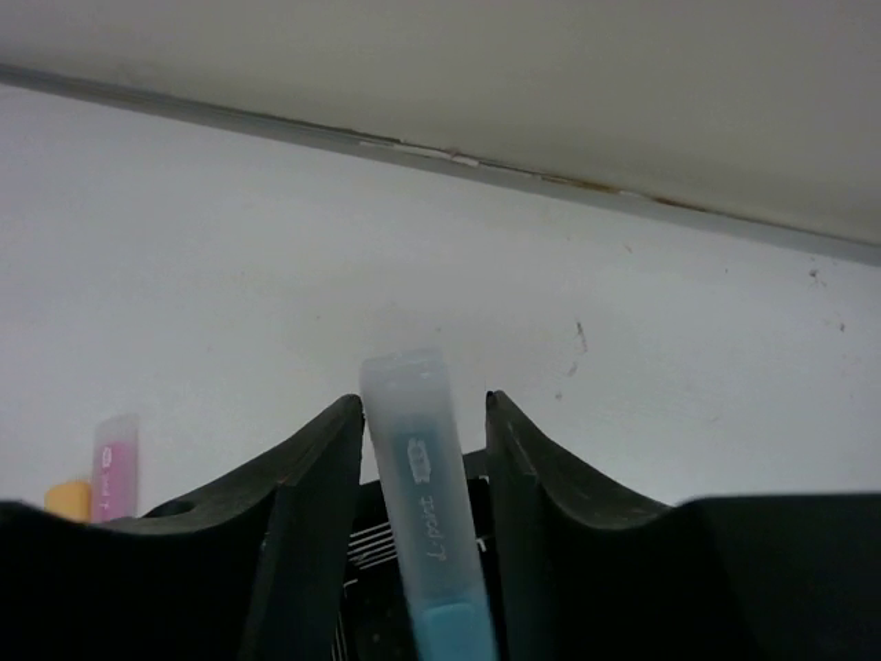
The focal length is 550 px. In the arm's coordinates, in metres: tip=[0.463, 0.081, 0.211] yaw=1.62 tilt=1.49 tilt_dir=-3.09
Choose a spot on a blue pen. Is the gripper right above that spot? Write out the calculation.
Blue pen: at (413, 475)
Going straight down, the gripper lands at: (424, 404)
Gap right in the picture ≈ -0.003 m
Gap up in the picture ≈ -0.016 m
Picture right, in the arm's axes = (cos(yaw), sin(yaw)) = (cos(1.62), sin(1.62)) = (-0.049, 0.999)
Picture up, in the arm's axes = (-sin(yaw), cos(yaw)) = (-0.999, -0.049)
Move = gap right · picture right + gap up · picture up = -0.003 · (-0.049, 0.999) + (-0.016) · (-0.999, -0.049) = (0.016, -0.002) m
Target = tip + move = (0.463, 0.081) + (0.016, -0.002) = (0.479, 0.079) m
Length of the move = √(0.016² + (-0.002)²) = 0.016 m
Lined up (within 0.02 m)? 0.016 < 0.02, so yes
